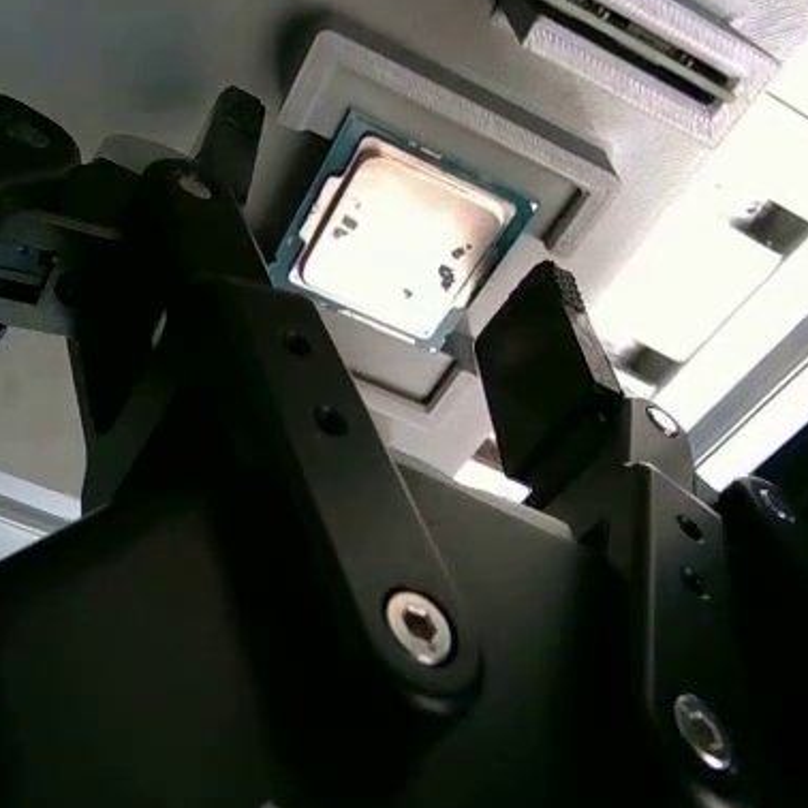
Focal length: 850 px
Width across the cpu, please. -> It measures about 0.037 m.
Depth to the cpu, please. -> I'd estimate 0.151 m.
